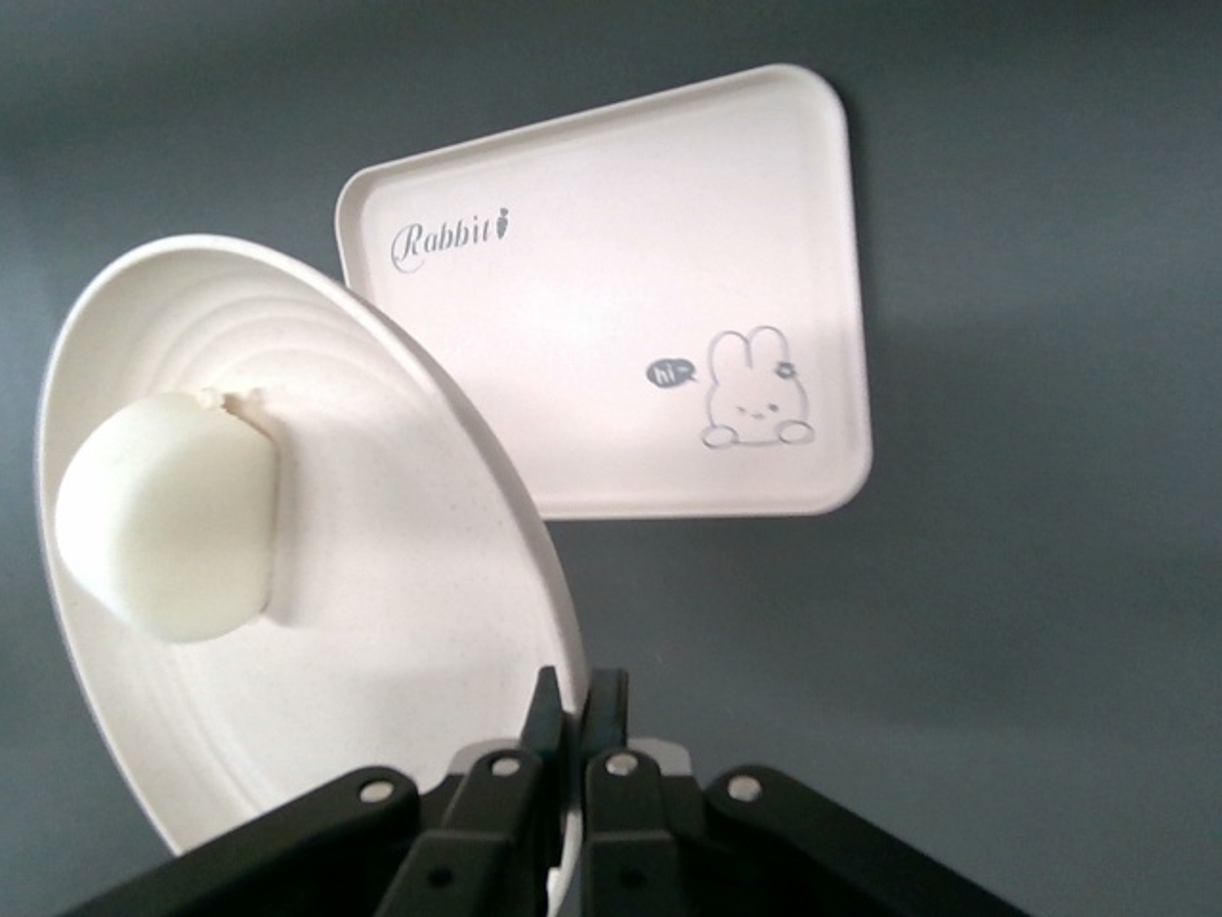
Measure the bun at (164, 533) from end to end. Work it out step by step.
True size ≈ 6.2 cm
Opposite edges: (159, 639), (172, 393)
Size in the image = √((172 − 159)² + (639 − 393)²) = 246 px
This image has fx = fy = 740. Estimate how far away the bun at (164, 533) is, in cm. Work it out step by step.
Distance from the camera = focal length × true size ÷ size in the image = 740 × 6.2 ÷ 246 = 18.7 cm
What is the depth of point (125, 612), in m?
0.18
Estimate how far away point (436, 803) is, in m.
0.12
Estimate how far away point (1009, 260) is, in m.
0.34
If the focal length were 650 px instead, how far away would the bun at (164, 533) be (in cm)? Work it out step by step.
Distance from the camera = focal length × true size ÷ size in the image = 650 × 6.2 ÷ 246 = 16.4 cm
